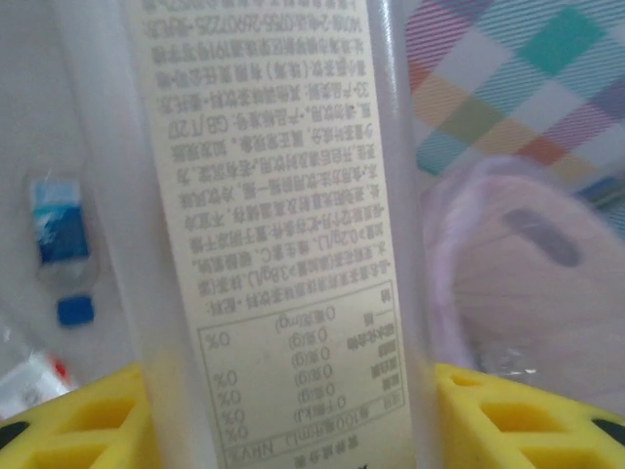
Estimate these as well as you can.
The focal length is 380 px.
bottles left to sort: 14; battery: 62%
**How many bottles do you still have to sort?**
There are 14 bottles left to sort.

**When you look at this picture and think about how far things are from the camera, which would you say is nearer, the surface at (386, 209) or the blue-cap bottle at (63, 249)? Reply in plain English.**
It looks like the surface at (386, 209) is nearer.

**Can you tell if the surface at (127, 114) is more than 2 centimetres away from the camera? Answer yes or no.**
Yes

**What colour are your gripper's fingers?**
Yellow and black

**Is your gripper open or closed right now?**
Your gripper is open, with its fingers apart on either side of the bottle.

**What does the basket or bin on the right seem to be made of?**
Plastic

